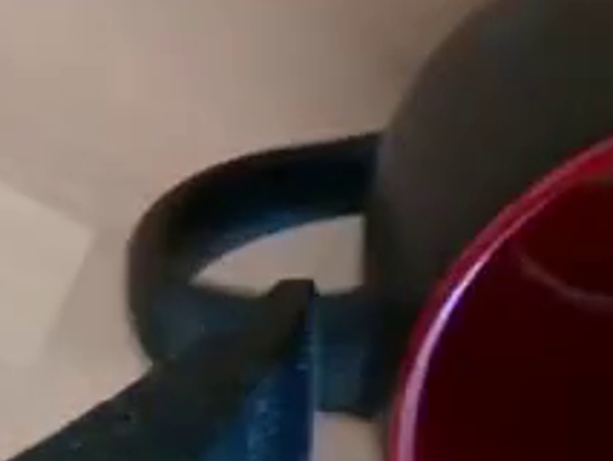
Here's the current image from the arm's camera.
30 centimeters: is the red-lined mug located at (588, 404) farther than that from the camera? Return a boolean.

false

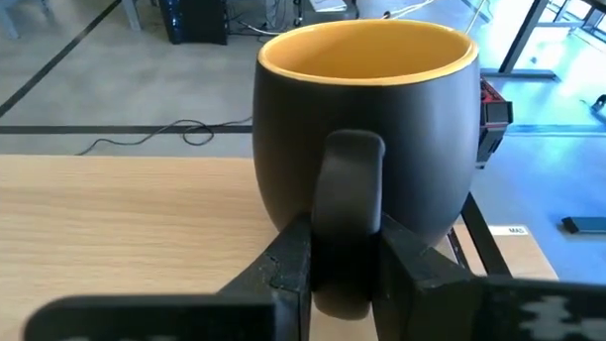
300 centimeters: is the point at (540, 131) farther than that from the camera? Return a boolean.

false

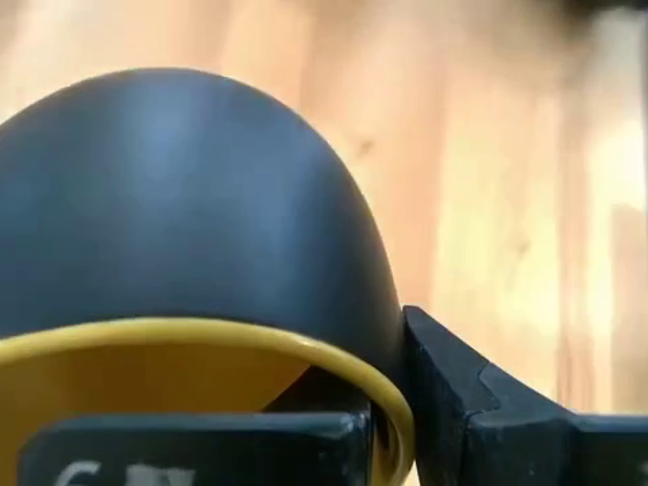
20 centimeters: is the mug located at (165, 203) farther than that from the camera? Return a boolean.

false

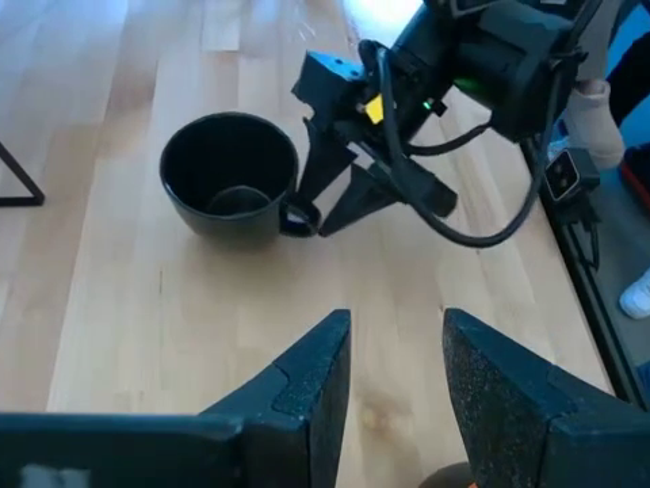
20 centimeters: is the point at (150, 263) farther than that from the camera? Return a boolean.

true

